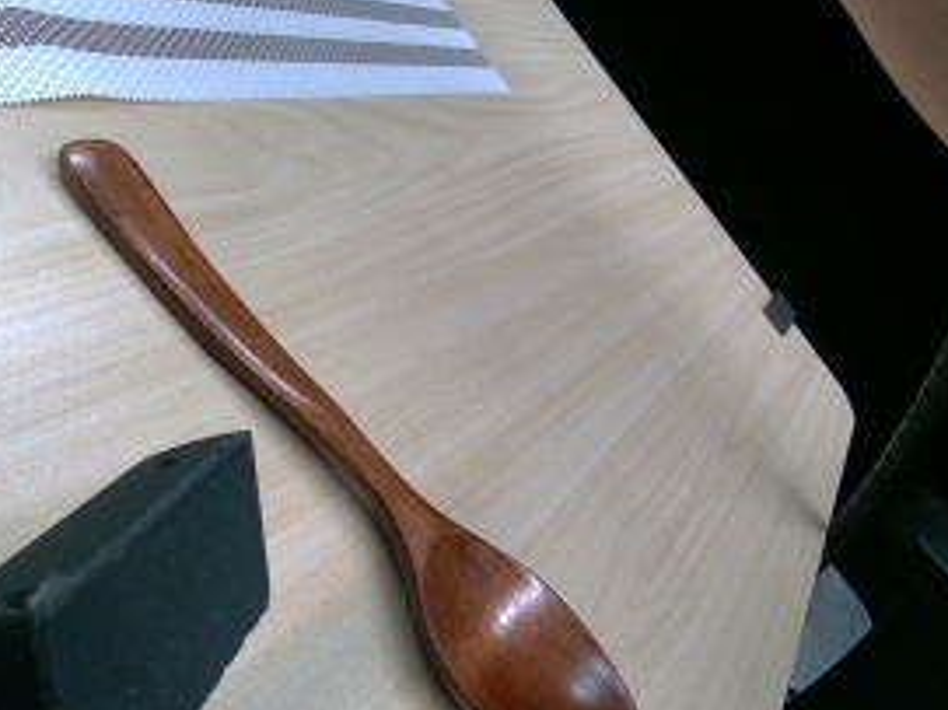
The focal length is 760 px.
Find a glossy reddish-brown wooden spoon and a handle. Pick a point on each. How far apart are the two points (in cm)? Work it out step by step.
Glossy reddish-brown wooden spoon: at (522, 666), depth ~ 17.4 cm
Handle: at (117, 194), depth ~ 16.7 cm
Difference across the image ~ 13.9 cm
Depth difference = 17.4 - 16.7 = 0.7 cm
Total distance = sqrt(difference across the image**2 + depth difference**2) = sqrt(13.9**2 + 0.7**2) = 13.9 cm
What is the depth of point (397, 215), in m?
0.25
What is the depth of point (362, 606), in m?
0.16
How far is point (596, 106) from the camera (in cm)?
44.1
